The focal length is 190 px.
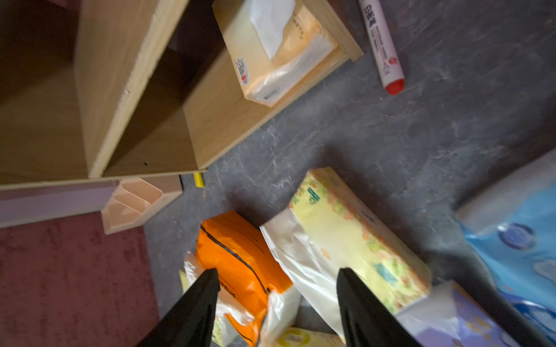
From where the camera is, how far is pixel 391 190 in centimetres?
19.2

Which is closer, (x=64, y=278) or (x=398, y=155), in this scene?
(x=398, y=155)

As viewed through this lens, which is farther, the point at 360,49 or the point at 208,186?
the point at 208,186

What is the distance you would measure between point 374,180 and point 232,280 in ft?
0.656

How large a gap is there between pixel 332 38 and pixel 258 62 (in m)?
0.072

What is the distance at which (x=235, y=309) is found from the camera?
0.224 metres

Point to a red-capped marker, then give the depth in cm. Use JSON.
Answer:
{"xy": [382, 45], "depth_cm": 17.3}

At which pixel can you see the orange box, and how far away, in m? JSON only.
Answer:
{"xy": [240, 255], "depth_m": 0.243}

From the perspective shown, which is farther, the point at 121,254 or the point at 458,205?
the point at 121,254

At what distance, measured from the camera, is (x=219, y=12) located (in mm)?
225

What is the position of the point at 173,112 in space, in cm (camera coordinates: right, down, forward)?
(-19.3, -10.5, 37.5)

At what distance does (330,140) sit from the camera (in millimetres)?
225

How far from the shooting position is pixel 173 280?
516 mm

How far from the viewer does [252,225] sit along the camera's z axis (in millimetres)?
315

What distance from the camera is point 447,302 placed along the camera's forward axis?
5.59 inches

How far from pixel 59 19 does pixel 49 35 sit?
0.112 feet

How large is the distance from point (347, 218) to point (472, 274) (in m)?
0.108

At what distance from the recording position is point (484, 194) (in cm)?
13.6

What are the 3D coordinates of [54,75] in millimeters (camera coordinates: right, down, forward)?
(-294, -118, 259)
